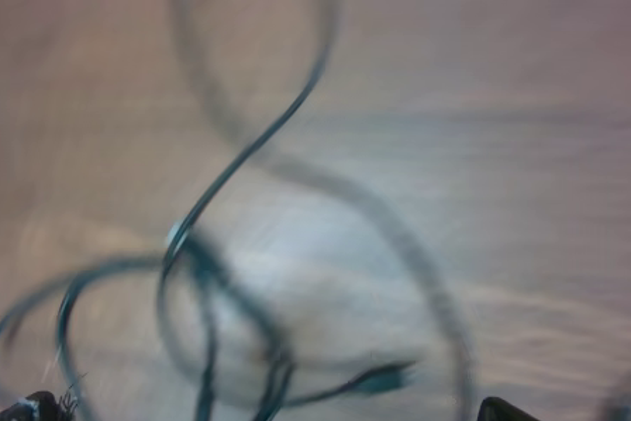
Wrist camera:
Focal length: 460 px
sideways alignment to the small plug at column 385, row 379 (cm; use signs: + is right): 6.4
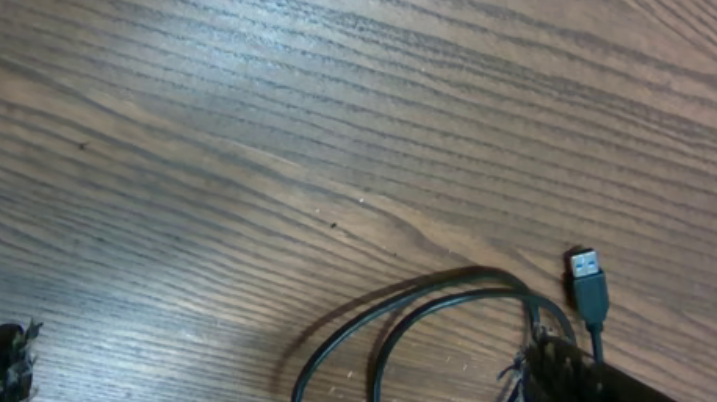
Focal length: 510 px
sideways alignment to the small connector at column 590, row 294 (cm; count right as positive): 15.8
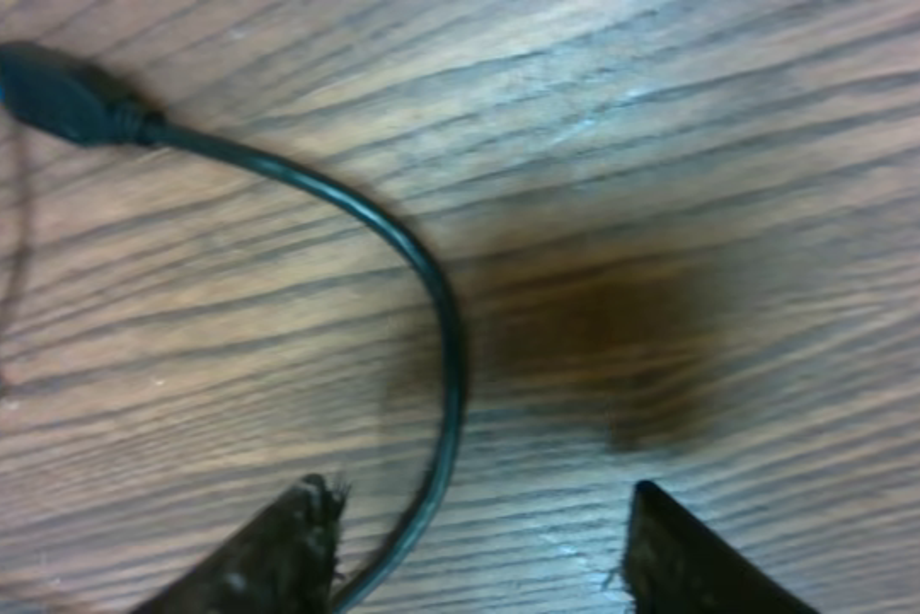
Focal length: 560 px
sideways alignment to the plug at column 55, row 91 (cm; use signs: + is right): -8.9
